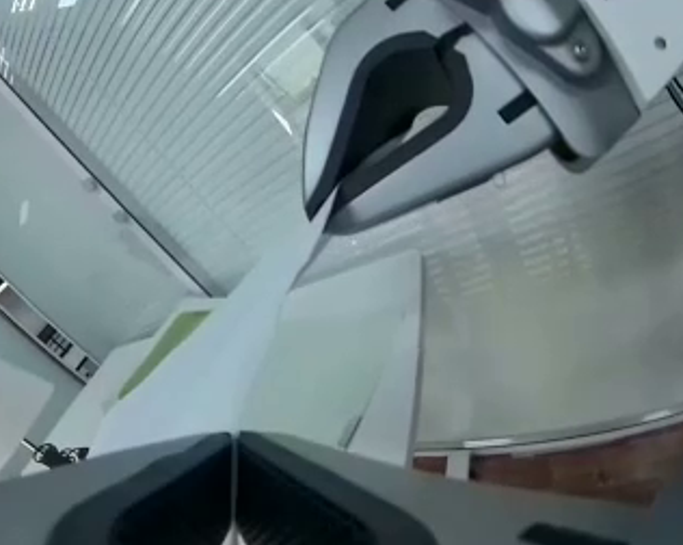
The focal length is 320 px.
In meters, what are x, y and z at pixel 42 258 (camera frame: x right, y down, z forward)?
(-0.992, -0.053, 0.789)

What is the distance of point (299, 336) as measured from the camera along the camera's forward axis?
20.11 inches

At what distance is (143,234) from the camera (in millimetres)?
601

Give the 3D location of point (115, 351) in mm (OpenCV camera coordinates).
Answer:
(-842, 314, 1016)

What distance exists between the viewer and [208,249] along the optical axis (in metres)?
0.65

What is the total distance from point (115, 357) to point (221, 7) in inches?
44.38

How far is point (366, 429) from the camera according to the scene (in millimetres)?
324

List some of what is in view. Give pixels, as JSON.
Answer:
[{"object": "sheet", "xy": [271, 321]}]

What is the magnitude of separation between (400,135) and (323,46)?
12.05 inches

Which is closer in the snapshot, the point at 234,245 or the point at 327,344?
the point at 327,344

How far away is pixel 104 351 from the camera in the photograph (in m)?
1.13

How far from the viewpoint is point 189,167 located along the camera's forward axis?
0.52 m

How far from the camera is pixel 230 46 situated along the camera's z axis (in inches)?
14.93

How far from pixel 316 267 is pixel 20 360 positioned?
2.33m

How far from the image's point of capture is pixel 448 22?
0.365ft

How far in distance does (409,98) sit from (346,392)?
31.9 cm

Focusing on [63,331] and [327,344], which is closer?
[327,344]

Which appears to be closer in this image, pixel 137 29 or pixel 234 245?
pixel 137 29
